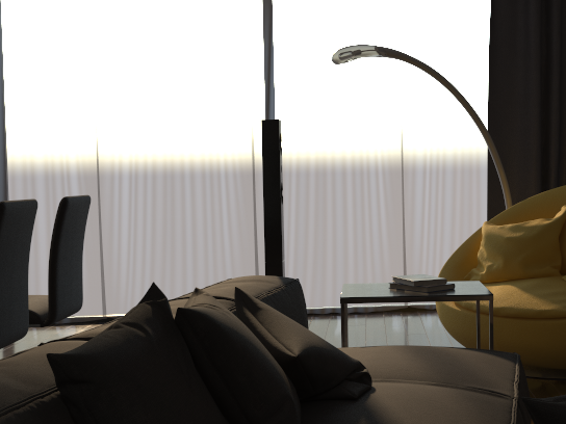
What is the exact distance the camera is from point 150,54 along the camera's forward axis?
264 inches

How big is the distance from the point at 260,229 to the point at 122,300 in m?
1.11

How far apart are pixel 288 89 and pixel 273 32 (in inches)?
16.8

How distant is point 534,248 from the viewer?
4.85 m

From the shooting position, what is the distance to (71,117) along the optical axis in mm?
6760

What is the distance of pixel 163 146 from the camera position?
678cm

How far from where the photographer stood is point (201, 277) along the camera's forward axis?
6.79 metres

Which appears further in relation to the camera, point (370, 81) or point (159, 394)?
point (370, 81)

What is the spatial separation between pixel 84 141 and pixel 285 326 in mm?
4559

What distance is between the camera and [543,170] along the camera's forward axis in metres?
6.51

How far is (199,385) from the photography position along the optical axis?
1.90 metres

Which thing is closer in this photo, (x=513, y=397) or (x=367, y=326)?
(x=513, y=397)

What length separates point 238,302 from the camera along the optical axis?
104 inches

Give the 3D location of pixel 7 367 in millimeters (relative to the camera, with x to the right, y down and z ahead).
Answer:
(-520, 298, 1830)

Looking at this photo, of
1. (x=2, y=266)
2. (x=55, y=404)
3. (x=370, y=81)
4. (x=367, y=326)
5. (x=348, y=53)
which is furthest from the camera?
(x=370, y=81)

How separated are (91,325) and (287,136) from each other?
194 cm

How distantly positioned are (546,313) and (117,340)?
2.93 m

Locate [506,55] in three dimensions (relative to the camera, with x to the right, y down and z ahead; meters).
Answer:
(1.59, -1.12, 6.41)

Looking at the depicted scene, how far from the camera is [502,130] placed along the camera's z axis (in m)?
6.42

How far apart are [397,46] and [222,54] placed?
128 centimetres

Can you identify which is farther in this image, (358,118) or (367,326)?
(358,118)

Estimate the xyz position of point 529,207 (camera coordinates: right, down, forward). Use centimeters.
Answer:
(148, -3, 539)

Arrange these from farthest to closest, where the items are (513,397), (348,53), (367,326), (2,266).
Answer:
(367,326), (348,53), (2,266), (513,397)
